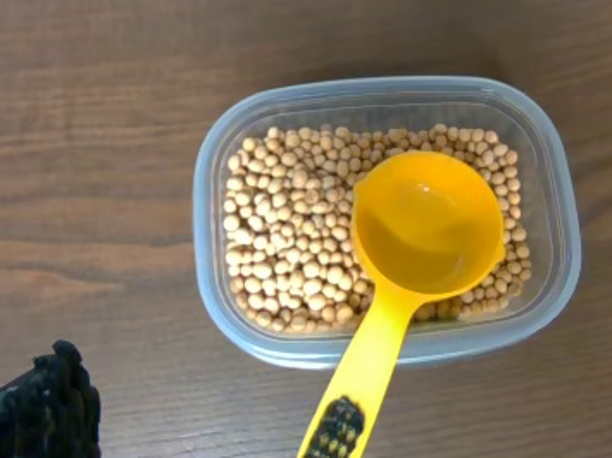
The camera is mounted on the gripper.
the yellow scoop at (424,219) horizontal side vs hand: right
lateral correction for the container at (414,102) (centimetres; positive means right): +2.7
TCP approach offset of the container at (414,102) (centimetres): 17.8
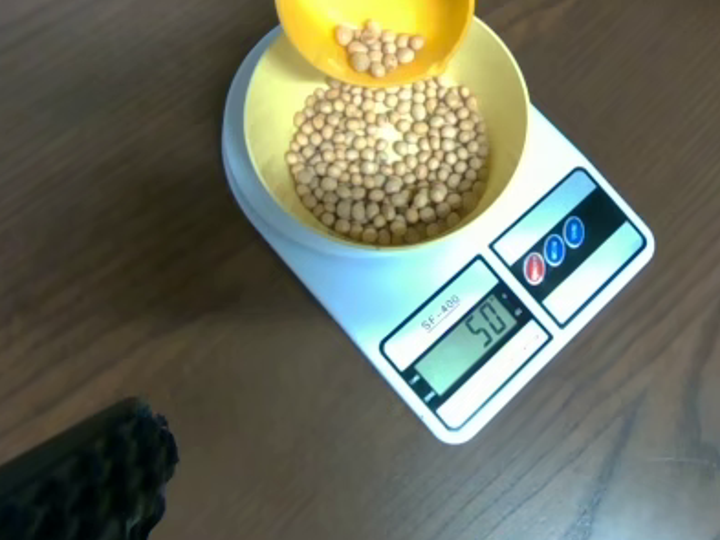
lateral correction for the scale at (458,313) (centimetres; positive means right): +0.5
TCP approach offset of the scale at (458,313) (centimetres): 17.0
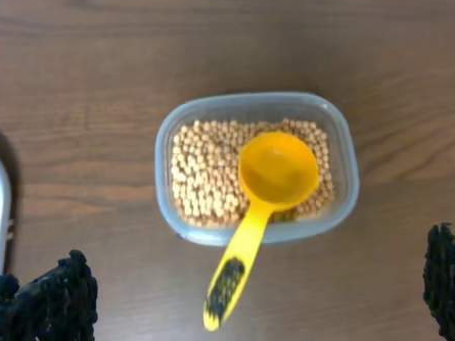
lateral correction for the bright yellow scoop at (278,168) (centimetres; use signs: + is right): +2.5
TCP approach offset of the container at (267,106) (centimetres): 20.9
